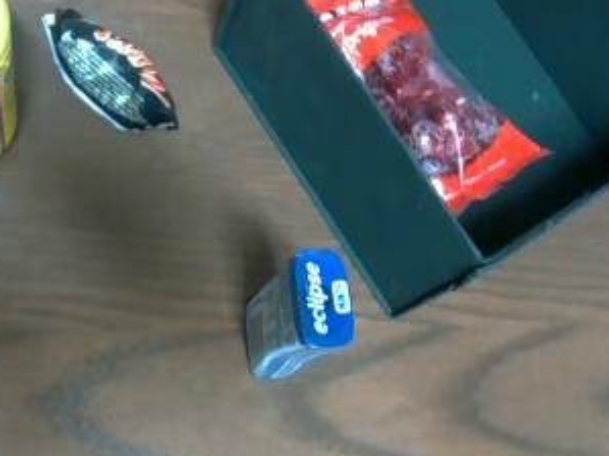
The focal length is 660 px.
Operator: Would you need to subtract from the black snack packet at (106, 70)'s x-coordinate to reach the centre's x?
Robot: no
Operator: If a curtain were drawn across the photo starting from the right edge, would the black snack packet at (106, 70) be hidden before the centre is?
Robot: no
